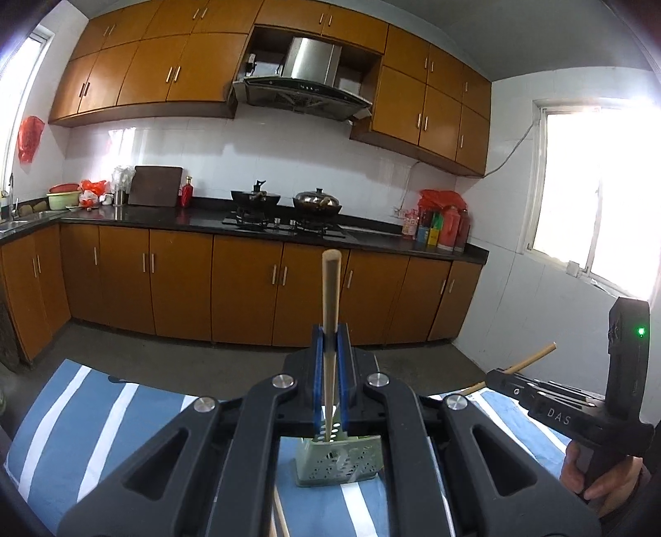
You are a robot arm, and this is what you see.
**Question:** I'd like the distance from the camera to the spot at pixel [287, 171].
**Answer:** Roughly 1.717 m.

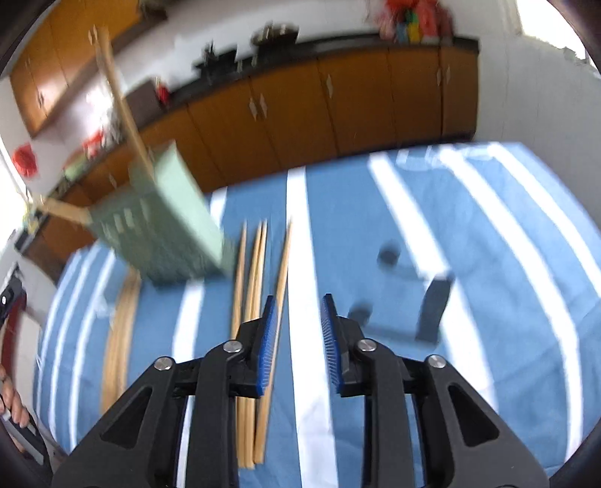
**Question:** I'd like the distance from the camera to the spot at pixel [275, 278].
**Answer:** Roughly 0.240 m.

